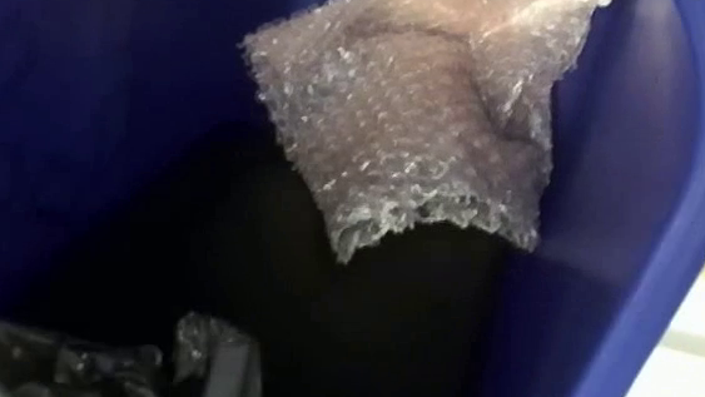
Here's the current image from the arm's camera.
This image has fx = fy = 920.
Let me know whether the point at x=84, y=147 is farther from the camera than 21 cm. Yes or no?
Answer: yes
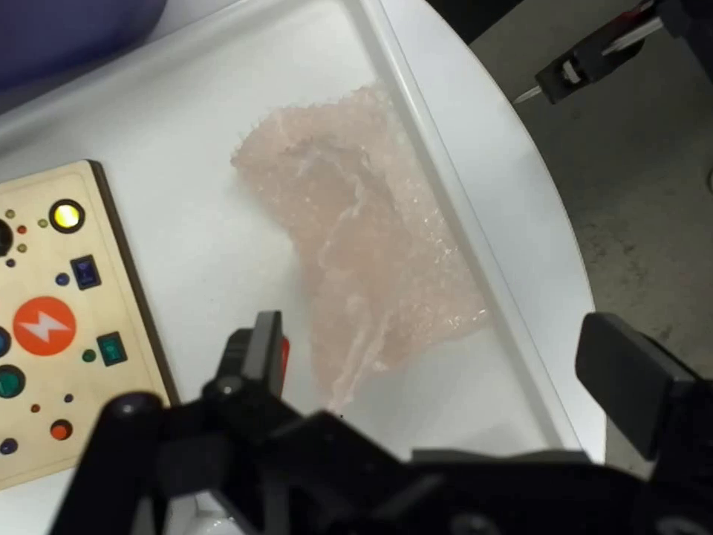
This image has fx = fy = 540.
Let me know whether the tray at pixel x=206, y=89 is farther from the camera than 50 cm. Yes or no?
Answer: no
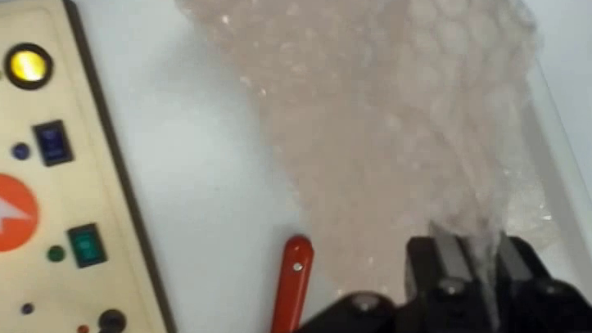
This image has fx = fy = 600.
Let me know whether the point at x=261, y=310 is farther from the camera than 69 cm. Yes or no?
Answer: no
